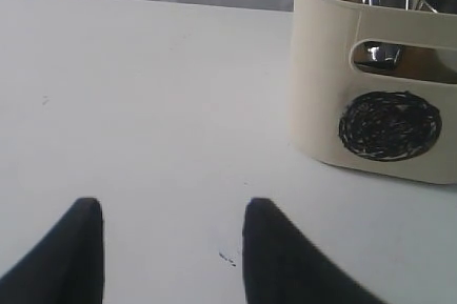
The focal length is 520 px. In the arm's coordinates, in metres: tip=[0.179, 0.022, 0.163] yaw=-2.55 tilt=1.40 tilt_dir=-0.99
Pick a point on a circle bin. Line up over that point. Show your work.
Circle bin: pixel (326, 110)
Spot straight below the gripper: below the image
Offset right in the image ≈ 0.125 m
Offset up in the image ≈ 0.245 m
Image right, in the arm's axes = (cos(yaw), sin(yaw)) = (cos(-2.55), sin(-2.55)) = (-0.830, -0.558)
Image up, in the arm's axes = (-sin(yaw), cos(yaw)) = (0.558, -0.830)
Move = offset right × image right + offset up × image up = 0.125 × (-0.830, -0.558) + 0.245 × (0.558, -0.830) = (0.033, -0.273) m
New position = tip + move = (0.179, 0.022) + (0.033, -0.273) = (0.212, -0.251) m
Distance to move = √(0.033² + (-0.273)²) = 0.275 m
Lined up to begin with (within 0.02 m)? 0.275 ≥ 0.02, so no
